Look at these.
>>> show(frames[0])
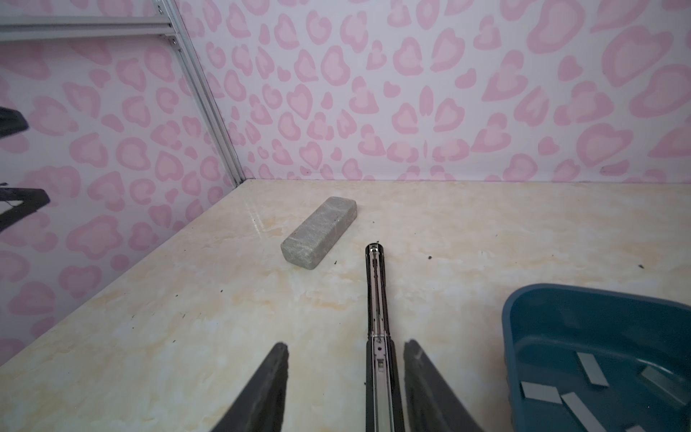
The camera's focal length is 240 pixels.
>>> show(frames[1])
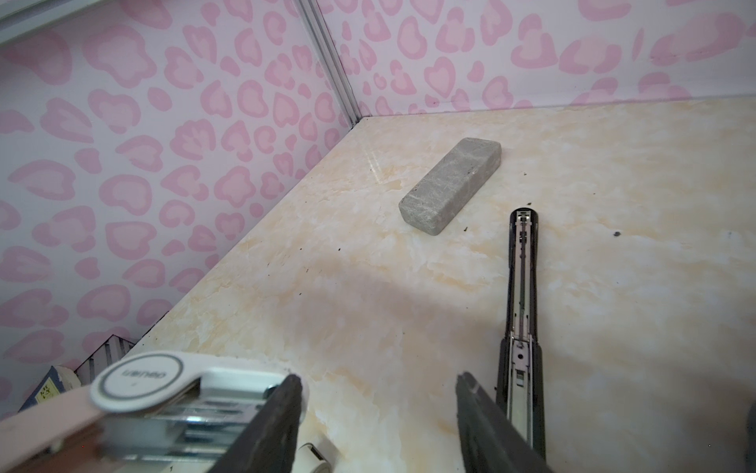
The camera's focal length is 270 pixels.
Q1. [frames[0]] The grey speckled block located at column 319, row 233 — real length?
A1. 0.164 m.

